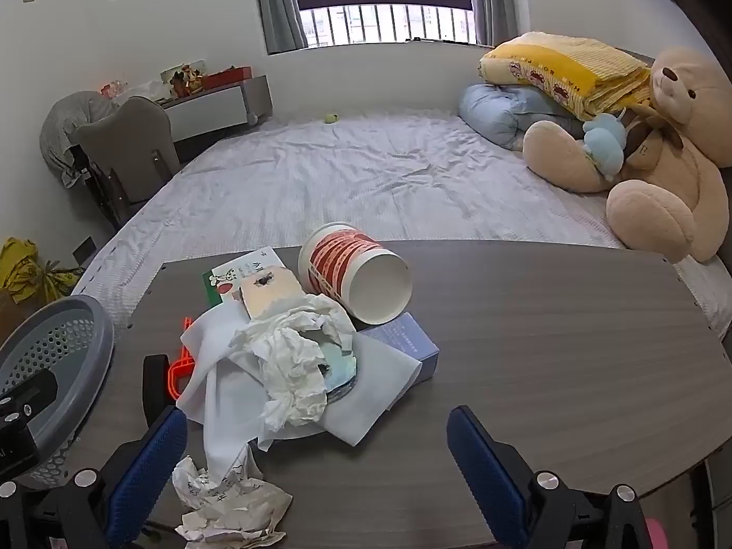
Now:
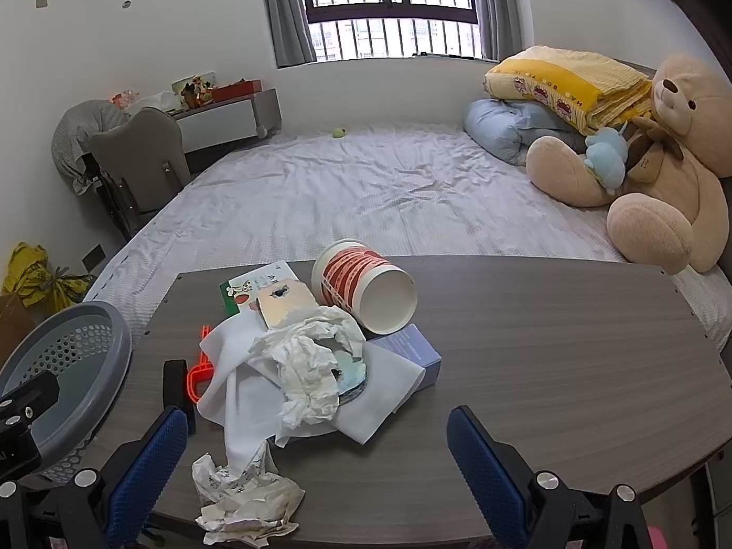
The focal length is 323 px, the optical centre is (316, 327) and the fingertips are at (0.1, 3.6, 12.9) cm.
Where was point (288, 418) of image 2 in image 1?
[270, 419]
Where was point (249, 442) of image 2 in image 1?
[230, 446]
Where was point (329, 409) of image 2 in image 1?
[315, 409]
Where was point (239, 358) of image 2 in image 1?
[219, 353]
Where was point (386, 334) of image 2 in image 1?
[379, 324]
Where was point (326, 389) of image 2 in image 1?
[312, 387]
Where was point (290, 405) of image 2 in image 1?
[273, 404]
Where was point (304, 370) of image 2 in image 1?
[288, 366]
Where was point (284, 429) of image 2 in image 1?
[266, 432]
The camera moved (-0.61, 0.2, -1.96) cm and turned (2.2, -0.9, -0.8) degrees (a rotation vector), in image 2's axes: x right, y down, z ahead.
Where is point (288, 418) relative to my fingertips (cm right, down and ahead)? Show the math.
In image 1: (270, 419)
Lens distortion: small
With the camera's turn undone = (270, 419) rotated by (-2.2, 0.9, 0.8) degrees = (273, 432)
Parallax in x = 273 - 288 = -15 px
Pixels from centre = 273 - 316 = -43 px
Depth = (focal length * move right - pixels from centre * move ahead) / parallax = (323 * (-0.61) - (-43) * (-1.96)) / (-15) = (-197.03 - 84.28) / (-15) = -281.31 / (-15) = 18.8 cm
Right of the camera ~ -1.7 cm
Down from the camera ~ 5.4 cm
From the fingertips = (right, down, depth) - fingertips = (-1.7, 5.4, 18.8) - (0.1, 3.6, 12.9) = (-1.8, 1.8, 5.9) cm
Between the fingers? no
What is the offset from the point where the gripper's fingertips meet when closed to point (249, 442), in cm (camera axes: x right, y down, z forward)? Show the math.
In image 1: (230, 446)
Lens distortion: too large to triangulate
Estimated depth ~ 19.2 cm
Right of the camera ~ -4.2 cm
Down from the camera ~ 7.3 cm
From the fingertips = (right, down, depth) - fingertips = (-4.2, 7.3, 19.2) - (0.1, 3.6, 12.9) = (-4.3, 3.7, 6.3) cm
Between the fingers? no
